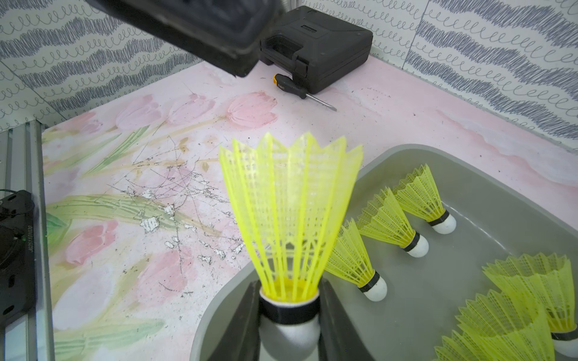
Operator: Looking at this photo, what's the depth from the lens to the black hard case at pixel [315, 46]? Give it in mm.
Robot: 413 mm
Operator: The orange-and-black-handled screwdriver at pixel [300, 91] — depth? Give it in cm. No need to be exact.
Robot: 42 cm
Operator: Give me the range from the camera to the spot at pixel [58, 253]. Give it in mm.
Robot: 277 mm
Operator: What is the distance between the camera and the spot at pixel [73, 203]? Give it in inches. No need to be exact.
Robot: 13 in
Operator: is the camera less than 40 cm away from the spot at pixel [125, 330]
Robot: yes
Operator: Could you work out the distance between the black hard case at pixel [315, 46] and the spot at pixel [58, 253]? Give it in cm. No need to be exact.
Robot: 53 cm
